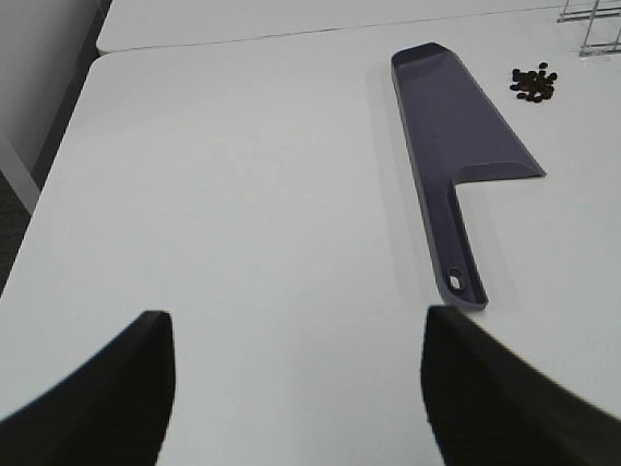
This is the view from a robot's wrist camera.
(1) Estimate the real-world distance between pixel x=554, y=429 and pixel x=37, y=417.
Solution: 7.1 cm.
(2) Depth reading at pixel x=554, y=429?
Solution: 7.5 cm.
(3) Compare pixel x=429, y=238 with pixel x=509, y=453: which one is closer to the camera?
Solution: Pixel x=509, y=453.
(4) Pixel x=37, y=417 or pixel x=317, y=49, which one's closer?
Solution: Pixel x=37, y=417.
(5) Estimate the distance between the camera and pixel x=30, y=172.
Solution: 57.7 cm.
(6) Estimate the distance that separates pixel x=509, y=453 and pixel x=317, y=49.
Solution: 59.9 cm.
(7) camera to pixel x=526, y=114 distance pls
Solution: 54.1 cm.
(8) What is the distance between pixel x=30, y=172 and pixel x=526, y=114, measured point to point?
Solution: 52.3 cm.
